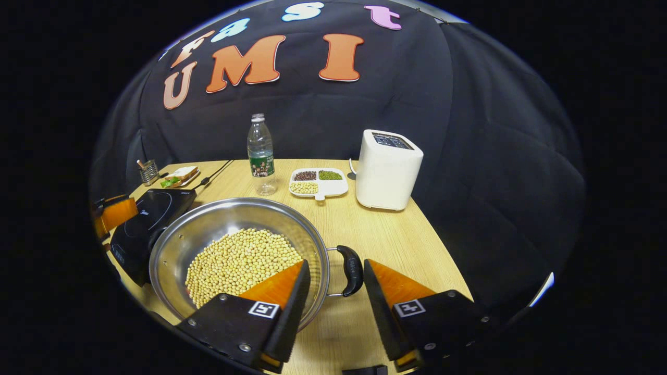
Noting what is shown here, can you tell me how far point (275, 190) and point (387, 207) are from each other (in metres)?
0.285

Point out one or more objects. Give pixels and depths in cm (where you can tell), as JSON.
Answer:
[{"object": "white divided tray", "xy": [318, 182], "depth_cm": 44.6}, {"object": "pot", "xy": [237, 249], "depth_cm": 22.5}, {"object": "clear plastic bottle", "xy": [260, 154]}, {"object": "white toaster", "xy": [386, 169], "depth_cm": 31.8}]

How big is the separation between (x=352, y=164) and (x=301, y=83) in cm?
42.6

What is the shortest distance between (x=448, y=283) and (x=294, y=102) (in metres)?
0.769

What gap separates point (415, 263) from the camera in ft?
0.797

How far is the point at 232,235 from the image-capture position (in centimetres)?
24.7

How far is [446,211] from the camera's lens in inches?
26.98

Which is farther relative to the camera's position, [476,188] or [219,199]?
[476,188]

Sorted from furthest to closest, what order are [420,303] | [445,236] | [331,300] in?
[445,236] > [331,300] > [420,303]

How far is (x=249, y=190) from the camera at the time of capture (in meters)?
0.420

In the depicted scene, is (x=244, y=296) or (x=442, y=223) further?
(x=442, y=223)

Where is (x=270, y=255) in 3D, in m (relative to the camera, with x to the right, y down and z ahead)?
(-0.099, 0.112, 0.227)

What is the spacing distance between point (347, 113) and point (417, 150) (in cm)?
40.7

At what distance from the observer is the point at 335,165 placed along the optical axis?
599 mm

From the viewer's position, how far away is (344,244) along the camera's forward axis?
28.5 cm

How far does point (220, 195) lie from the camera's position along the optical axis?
387 mm

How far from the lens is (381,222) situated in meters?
0.341

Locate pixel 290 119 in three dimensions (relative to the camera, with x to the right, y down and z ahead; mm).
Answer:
(-176, -330, 597)
